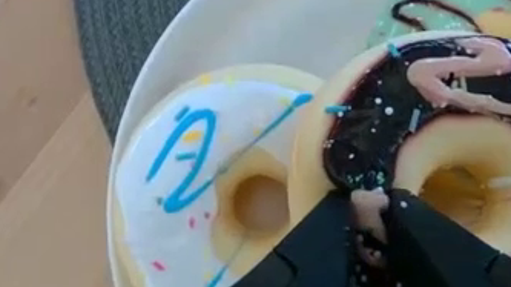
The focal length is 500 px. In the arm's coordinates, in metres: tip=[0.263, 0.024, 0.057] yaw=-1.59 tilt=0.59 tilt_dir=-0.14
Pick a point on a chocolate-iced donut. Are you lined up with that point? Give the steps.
Chocolate-iced donut: pixel (450, 106)
Where the gripper would land: (322, 225)
Offset right in the image: about 0.019 m
Offset up in the image: about 0.021 m
Image right, in the arm's axes = (cos(yaw), sin(yaw)) = (cos(-1.59), sin(-1.59)) = (-0.019, -1.000)
Image up, in the arm's axes = (-sin(yaw), cos(yaw)) = (1.000, -0.019)
Move = offset right * image right + offset up * image up = 0.019 * (-0.019, -1.000) + 0.021 * (1.000, -0.019) = (0.021, -0.019) m
Target = tip + move = (0.263, 0.024) + (0.021, -0.019) = (0.284, 0.005) m
Length of the move = sqrt(0.021^2 + (-0.019)^2) = 0.028 m
Lined up (within 0.02 m)? 0.028 >= 0.02, so no
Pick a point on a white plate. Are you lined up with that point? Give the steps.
White plate: pixel (287, 8)
Where the gripper would land: (322, 225)
Offset right in the image: about -0.013 m
Offset up in the image: about 0.069 m
Image right, in the arm's axes = (cos(yaw), sin(yaw)) = (cos(-1.59), sin(-1.59)) = (-0.019, -1.000)
Image up, in the arm's axes = (-sin(yaw), cos(yaw)) = (1.000, -0.019)
Move = offset right * image right + offset up * image up = -0.013 * (-0.019, -1.000) + 0.069 * (1.000, -0.019) = (0.069, 0.012) m
Target = tip + move = (0.263, 0.024) + (0.069, 0.012) = (0.332, 0.036) m
Length of the move = sqrt(0.069^2 + 0.012^2) = 0.070 m
Lined up (within 0.02 m)? 0.070 >= 0.02, so no
